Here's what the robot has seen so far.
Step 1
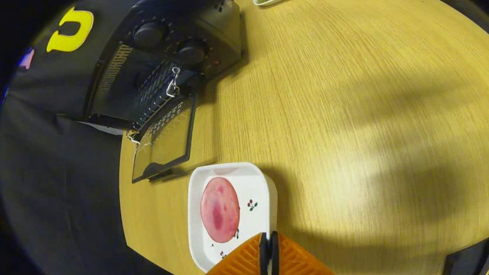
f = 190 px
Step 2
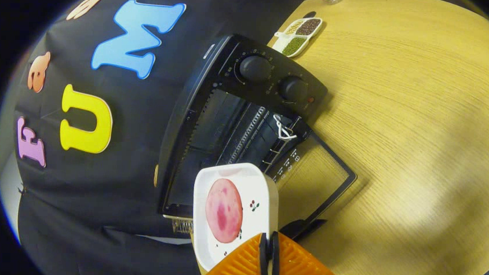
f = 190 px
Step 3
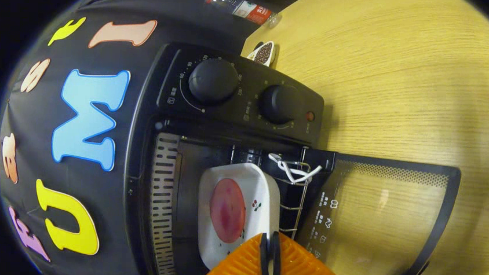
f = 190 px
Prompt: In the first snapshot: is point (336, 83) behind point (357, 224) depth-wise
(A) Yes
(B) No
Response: (A) Yes

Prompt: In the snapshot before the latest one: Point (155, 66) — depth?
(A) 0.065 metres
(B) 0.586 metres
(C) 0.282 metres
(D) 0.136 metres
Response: (B) 0.586 metres

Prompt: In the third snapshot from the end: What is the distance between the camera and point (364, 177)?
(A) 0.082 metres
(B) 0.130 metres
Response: (B) 0.130 metres

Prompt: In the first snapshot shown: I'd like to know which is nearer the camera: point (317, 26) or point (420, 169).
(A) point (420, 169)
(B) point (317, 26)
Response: (A) point (420, 169)

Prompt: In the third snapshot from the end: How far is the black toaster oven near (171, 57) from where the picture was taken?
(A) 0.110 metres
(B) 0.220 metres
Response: (B) 0.220 metres

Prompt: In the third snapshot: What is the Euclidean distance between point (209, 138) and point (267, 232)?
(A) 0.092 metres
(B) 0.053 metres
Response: (A) 0.092 metres

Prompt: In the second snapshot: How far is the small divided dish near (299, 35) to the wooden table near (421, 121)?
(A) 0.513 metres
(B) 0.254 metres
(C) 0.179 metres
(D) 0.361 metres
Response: (D) 0.361 metres

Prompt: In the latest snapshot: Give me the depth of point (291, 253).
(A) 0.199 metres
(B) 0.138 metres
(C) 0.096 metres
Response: (C) 0.096 metres

